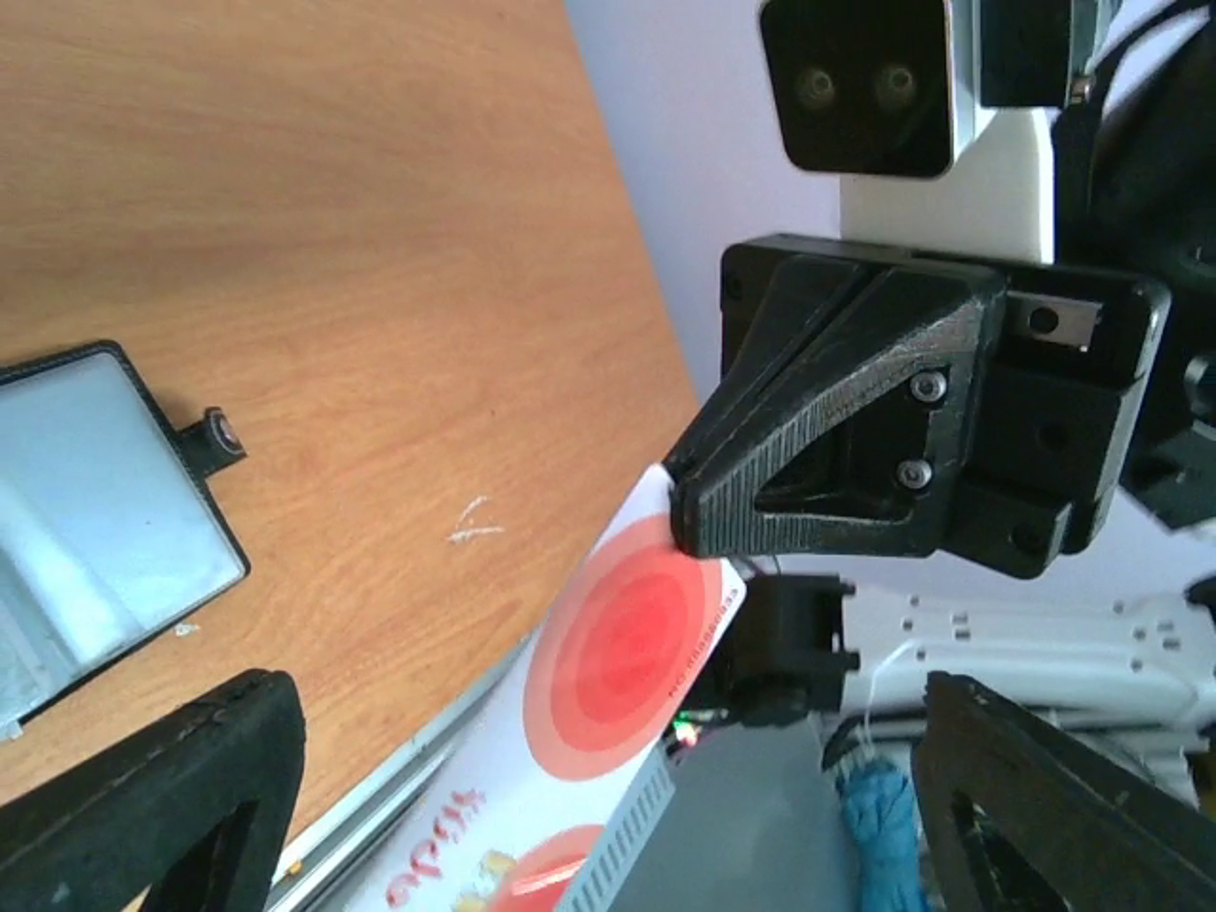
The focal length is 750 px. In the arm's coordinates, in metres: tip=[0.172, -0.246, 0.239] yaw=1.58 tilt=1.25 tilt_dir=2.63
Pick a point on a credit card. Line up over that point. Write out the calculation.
Credit card: pixel (637, 637)
Where the gripper would land: left of the image
Gap right in the image ≈ 0.032 m
Gap up in the image ≈ 0.020 m
Image right, in the arm's axes = (cos(yaw), sin(yaw)) = (cos(1.58), sin(1.58)) = (-0.009, 1.000)
Image up, in the arm's axes = (-sin(yaw), cos(yaw)) = (-1.000, -0.009)
Move = gap right × image right + gap up × image up = 0.032 × (-0.009, 1.000) + 0.020 × (-1.000, -0.009) = (-0.020, 0.032) m
Goal = tip + move = (0.172, -0.246) + (-0.020, 0.032) = (0.152, -0.214) m
Length of the move = √((-0.020)² + 0.032²) = 0.038 m
Already lined up (within 0.02 m)? 0.038 ≥ 0.02, so no
